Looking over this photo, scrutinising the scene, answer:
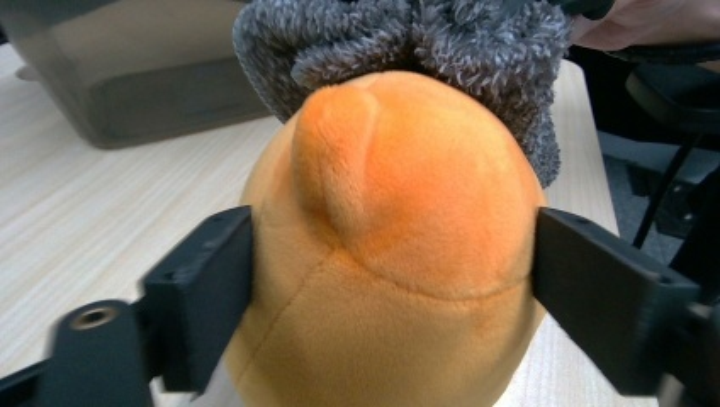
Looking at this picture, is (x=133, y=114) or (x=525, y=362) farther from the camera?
(x=133, y=114)

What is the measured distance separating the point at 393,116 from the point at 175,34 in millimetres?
225

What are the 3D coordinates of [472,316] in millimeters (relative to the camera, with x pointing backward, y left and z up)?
(-79, -24, -24)

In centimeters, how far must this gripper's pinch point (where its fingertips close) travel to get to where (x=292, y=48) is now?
6.6

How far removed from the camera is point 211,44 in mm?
256

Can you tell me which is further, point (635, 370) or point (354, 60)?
point (354, 60)

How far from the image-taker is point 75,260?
0.690 ft

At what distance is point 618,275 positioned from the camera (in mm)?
68

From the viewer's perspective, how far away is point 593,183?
27.9 centimetres

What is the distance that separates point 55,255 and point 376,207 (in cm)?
22.7

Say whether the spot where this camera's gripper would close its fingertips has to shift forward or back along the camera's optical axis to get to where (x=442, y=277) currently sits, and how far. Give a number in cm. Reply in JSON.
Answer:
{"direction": "back", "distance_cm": 3.7}

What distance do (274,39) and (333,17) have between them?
0.85 inches

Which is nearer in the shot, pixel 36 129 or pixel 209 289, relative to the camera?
pixel 209 289

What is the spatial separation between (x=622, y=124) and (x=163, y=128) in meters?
1.288

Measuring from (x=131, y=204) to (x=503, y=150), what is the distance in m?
0.242

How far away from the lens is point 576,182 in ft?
0.915

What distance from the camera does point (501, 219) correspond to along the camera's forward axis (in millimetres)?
83

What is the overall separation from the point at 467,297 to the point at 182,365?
0.056 meters

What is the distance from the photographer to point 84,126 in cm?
26.1

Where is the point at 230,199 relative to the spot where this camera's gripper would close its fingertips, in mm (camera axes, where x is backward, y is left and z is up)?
(-136, 98, 11)

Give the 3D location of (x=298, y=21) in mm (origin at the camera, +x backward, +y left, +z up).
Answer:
(-112, 19, 56)

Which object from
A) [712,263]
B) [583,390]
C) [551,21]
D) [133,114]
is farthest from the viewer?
[712,263]

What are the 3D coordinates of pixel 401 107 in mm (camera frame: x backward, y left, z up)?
(-81, -9, 21)

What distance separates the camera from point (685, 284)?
62 mm

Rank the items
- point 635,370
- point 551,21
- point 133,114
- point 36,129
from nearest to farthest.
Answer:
1. point 635,370
2. point 551,21
3. point 133,114
4. point 36,129

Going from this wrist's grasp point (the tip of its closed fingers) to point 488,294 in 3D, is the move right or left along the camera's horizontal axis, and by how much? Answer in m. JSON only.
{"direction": "right", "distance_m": 0.018}

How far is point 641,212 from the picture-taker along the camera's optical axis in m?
1.192
